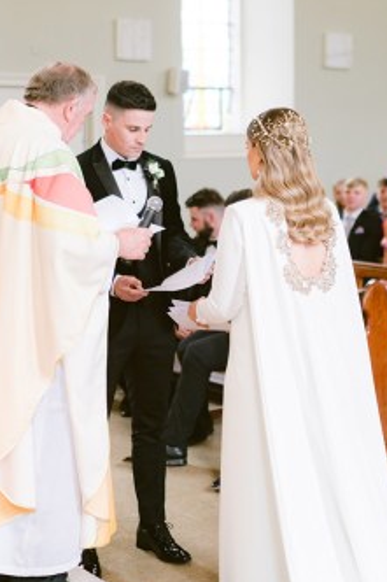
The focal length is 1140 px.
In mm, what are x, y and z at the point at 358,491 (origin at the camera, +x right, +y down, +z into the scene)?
(501, 609, 3475)

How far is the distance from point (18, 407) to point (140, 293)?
874mm

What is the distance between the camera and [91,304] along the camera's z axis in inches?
132

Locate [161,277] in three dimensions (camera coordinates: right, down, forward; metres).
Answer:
(-0.12, -0.05, 4.39)

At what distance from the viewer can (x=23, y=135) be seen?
3.29 meters

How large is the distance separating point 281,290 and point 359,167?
8.82m

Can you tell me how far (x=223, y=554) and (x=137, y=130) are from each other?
4.95 ft

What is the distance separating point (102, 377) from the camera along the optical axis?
3.43 m

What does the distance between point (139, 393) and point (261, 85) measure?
25.4 ft

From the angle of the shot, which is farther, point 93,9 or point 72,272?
point 93,9

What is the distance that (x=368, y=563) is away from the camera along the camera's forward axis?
3411 millimetres

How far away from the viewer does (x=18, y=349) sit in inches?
130

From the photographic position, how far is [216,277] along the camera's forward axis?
3514mm

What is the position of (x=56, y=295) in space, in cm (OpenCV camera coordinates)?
(-39, 1, 328)

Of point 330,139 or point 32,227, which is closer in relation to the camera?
point 32,227

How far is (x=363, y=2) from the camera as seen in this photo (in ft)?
38.9

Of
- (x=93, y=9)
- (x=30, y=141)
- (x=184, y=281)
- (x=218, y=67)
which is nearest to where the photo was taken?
(x=30, y=141)

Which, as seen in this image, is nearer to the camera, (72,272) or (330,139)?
(72,272)

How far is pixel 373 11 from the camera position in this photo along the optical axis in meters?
12.0

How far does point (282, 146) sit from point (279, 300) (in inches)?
18.5

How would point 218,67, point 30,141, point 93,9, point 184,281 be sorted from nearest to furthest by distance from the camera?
point 30,141 → point 184,281 → point 93,9 → point 218,67

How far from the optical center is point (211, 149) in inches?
437

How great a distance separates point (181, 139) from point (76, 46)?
4.65 feet
